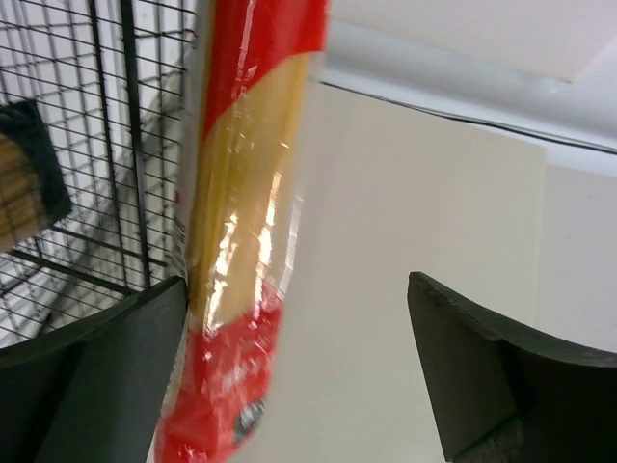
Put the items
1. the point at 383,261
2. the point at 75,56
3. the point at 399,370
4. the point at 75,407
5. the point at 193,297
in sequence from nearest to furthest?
the point at 75,407 → the point at 193,297 → the point at 75,56 → the point at 399,370 → the point at 383,261

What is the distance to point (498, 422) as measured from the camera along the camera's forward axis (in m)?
0.079

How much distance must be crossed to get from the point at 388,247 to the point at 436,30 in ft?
1.009

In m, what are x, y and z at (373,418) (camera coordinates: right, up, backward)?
(0.066, -0.192, -0.396)

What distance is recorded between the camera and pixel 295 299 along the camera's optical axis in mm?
437

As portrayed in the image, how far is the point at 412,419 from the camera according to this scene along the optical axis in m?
0.408

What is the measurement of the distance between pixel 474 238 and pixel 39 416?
1.742 feet

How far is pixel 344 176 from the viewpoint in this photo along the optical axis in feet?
1.658

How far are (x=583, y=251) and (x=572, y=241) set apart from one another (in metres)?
0.022

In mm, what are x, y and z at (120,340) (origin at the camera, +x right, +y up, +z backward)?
(-49, -27, -97)

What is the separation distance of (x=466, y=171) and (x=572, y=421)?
21.49 inches

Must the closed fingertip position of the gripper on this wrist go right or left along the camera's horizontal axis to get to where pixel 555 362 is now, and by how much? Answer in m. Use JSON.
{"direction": "right", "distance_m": 0.047}

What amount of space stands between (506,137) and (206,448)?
0.615m

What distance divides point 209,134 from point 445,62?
0.566 m

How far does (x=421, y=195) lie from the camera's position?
1.721 feet

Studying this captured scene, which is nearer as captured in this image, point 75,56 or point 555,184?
point 75,56

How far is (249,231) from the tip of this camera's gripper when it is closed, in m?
0.029

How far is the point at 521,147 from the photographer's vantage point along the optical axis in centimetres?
59.5

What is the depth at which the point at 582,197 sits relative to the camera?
0.623m

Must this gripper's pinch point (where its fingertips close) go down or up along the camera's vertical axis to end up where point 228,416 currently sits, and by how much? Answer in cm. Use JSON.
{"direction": "down", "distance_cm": 5.2}

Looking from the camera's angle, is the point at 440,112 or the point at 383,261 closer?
the point at 383,261

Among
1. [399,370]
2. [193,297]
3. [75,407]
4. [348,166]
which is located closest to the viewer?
[75,407]

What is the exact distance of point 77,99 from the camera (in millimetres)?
374

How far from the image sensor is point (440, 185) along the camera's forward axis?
0.537 meters

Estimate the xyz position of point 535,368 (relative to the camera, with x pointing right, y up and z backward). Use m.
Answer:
(0.039, -0.023, -0.066)

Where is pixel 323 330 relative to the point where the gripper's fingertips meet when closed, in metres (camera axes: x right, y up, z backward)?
(0.020, -0.088, -0.275)
